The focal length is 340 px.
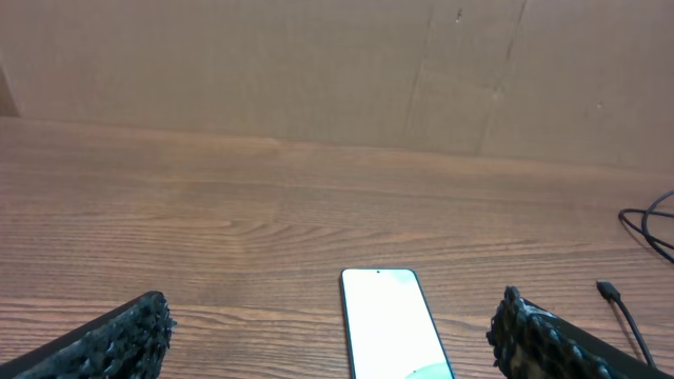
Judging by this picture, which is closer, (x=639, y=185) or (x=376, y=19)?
(x=376, y=19)

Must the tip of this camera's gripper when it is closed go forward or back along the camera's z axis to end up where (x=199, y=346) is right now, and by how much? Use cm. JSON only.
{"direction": "forward", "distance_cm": 16.5}

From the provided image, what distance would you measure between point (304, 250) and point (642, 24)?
25.59 inches

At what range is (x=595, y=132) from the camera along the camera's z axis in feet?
2.084

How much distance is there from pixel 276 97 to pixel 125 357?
54.8cm

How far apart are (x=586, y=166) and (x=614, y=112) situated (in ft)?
0.351

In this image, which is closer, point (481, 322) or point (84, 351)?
point (84, 351)

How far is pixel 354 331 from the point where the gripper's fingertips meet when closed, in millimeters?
200

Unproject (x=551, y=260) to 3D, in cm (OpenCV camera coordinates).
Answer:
(24.7, 8.2, 39.4)

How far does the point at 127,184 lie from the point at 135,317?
0.429m

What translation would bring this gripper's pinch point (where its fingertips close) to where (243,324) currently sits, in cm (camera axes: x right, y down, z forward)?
(-7.7, 7.7, 18.6)

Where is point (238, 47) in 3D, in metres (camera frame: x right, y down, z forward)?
(-0.160, -0.228, 0.546)

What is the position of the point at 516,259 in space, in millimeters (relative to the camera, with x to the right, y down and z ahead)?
(205, 80, 391)

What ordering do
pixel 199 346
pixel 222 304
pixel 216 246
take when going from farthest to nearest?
1. pixel 216 246
2. pixel 222 304
3. pixel 199 346

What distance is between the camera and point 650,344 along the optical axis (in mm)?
306

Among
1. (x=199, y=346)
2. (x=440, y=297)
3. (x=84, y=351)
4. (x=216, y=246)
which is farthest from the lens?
(x=216, y=246)

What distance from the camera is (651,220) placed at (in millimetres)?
498

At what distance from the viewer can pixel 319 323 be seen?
0.951 ft

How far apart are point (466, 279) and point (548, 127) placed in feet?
1.410

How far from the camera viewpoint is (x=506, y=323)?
9.5 cm

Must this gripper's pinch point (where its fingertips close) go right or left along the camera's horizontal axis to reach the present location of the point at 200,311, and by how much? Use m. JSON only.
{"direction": "left", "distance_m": 0.115}

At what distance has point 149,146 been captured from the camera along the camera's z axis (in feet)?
1.776

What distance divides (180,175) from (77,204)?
0.123 metres

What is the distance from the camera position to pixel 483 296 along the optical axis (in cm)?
33.6

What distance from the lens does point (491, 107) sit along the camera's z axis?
60.8cm

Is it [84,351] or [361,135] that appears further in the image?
[361,135]

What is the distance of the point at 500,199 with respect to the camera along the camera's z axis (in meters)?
0.509
